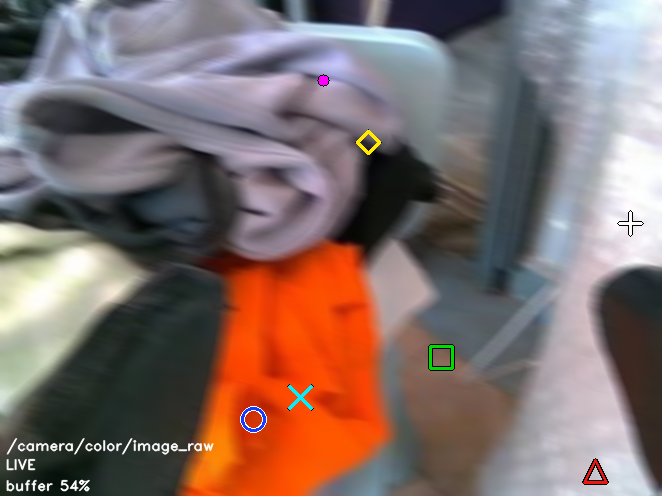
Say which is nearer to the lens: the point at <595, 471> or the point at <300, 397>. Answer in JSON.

{"value": "point at <595, 471>"}

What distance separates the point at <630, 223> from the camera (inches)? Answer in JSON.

{"value_in": 6.9}

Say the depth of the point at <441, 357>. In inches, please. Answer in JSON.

{"value_in": 38.2}

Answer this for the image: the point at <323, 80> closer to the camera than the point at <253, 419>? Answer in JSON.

{"value": false}

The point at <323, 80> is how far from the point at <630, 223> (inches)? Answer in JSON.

{"value_in": 6.9}

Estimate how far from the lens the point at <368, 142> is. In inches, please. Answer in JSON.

{"value_in": 12.4}

